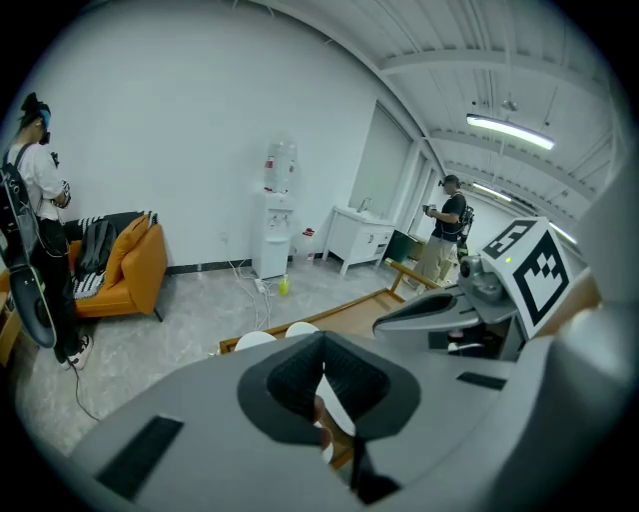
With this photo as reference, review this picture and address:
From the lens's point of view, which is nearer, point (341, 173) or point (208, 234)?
point (208, 234)

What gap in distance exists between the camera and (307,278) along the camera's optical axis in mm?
1739

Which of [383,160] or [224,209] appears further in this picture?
[383,160]

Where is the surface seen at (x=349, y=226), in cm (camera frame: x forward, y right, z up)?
(181.9, 38.3, 39.1)

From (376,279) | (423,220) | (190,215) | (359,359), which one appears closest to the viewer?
(359,359)

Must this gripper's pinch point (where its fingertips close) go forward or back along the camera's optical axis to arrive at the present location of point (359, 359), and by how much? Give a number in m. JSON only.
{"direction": "back", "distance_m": 0.043}

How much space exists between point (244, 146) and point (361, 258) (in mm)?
1900

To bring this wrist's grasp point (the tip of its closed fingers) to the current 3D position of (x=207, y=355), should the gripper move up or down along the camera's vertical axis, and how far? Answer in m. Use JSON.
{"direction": "down", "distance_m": 0.551}

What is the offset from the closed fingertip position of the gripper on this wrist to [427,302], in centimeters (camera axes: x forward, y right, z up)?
(3.5, 11.5, 0.3)

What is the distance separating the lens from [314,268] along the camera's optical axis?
1.98 meters

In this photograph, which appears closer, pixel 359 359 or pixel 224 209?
pixel 359 359

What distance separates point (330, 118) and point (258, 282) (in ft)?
6.28

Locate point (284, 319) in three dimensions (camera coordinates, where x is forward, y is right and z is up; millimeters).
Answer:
(1146, -282, -496)

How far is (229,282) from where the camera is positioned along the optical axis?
4.383 ft

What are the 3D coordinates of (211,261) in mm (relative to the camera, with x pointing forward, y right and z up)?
(1375, -1124, -36)

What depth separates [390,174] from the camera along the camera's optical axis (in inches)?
96.43

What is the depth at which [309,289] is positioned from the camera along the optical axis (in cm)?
157.4

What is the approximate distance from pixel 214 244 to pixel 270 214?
2.214 ft

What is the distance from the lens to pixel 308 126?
4.025ft

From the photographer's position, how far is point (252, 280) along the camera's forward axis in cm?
145.4

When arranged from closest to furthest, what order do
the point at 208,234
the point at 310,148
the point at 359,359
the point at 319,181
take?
the point at 359,359 → the point at 208,234 → the point at 310,148 → the point at 319,181

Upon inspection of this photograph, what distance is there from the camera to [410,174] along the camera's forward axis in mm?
2629

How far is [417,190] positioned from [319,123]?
10.789 feet

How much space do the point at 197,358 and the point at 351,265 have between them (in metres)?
2.16

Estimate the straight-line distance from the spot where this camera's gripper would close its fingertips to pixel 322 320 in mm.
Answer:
312

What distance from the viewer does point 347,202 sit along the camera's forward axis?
6.728ft

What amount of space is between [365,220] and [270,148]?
1.23m
